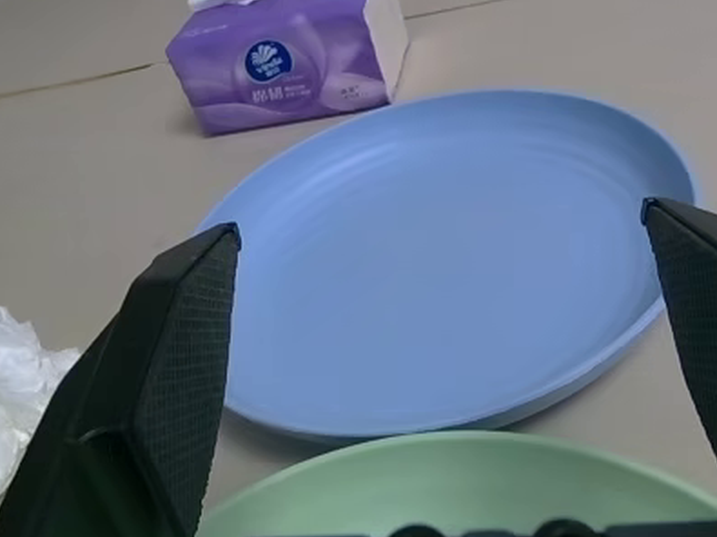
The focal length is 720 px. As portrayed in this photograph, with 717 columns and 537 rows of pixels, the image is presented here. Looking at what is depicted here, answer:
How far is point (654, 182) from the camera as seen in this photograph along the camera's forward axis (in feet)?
0.87

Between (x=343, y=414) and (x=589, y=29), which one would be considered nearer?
(x=343, y=414)

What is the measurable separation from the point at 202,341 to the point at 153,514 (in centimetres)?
2.6

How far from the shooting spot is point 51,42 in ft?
2.13

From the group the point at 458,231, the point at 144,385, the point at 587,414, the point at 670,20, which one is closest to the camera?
the point at 144,385

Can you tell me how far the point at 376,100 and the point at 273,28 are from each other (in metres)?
0.07

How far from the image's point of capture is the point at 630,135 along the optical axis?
0.28 m

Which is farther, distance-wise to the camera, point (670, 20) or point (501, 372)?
point (670, 20)

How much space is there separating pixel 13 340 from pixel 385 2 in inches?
10.62

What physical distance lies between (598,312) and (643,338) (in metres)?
0.02

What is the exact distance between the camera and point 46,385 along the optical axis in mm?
254

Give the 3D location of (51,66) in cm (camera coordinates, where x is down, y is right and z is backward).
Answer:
(-16.8, -25.2, -58.7)

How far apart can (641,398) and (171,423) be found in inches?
6.58

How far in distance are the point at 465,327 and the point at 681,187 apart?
0.300 feet

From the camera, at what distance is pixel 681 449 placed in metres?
0.20

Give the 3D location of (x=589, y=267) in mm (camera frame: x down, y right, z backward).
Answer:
(-1, 84, -257)

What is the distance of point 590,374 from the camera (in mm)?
204

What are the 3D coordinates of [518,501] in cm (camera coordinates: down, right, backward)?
(6.1, 4.2, -19.2)

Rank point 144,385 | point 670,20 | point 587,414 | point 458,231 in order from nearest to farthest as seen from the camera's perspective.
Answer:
point 144,385 → point 587,414 → point 458,231 → point 670,20

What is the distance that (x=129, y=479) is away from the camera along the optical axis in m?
0.09

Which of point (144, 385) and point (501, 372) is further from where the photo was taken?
point (501, 372)

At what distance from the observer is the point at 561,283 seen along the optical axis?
0.839 feet

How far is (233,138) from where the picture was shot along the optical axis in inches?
16.33
